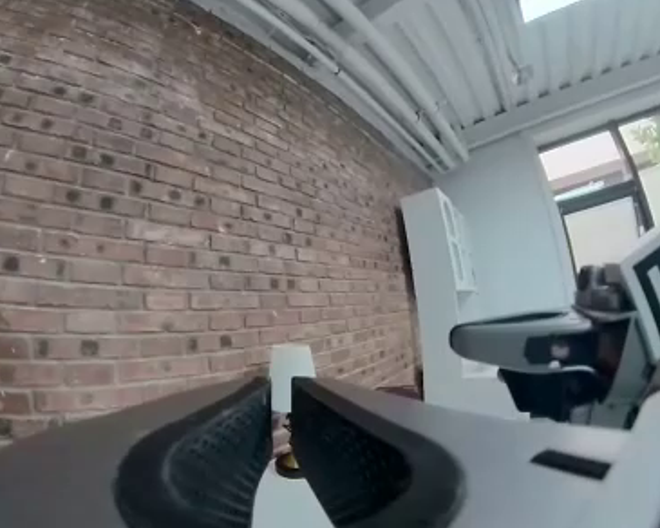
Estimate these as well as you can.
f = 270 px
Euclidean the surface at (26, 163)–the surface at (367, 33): 149.8 cm
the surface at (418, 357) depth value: 176.1 cm
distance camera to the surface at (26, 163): 35.4 cm
